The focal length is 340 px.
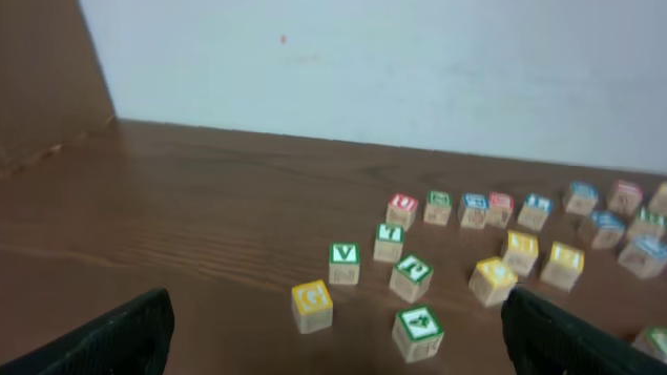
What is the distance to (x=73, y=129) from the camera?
1.958 ft

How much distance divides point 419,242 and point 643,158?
0.460 m

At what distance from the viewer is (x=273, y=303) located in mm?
331

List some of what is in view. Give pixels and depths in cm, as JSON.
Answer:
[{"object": "loose blocks", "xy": [414, 278], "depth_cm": 32.3}]

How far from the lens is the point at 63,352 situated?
0.061 m

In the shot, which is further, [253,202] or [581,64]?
[581,64]

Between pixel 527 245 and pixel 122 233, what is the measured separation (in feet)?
1.528

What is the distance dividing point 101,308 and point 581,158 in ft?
2.355

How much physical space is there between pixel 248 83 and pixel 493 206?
44.5 centimetres

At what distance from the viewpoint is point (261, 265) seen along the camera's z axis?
1.222 ft

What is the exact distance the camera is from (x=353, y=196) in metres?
0.486

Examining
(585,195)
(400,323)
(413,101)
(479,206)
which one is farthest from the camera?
(413,101)

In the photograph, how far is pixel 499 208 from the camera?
428mm

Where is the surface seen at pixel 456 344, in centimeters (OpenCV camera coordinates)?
(11.0, 14.0, 30.2)

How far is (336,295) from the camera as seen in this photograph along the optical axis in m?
0.342

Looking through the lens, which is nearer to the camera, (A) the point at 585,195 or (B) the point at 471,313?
(B) the point at 471,313

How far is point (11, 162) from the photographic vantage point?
1.665ft

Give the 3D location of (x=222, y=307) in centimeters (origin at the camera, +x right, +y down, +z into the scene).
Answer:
(-10.7, 11.5, 32.6)
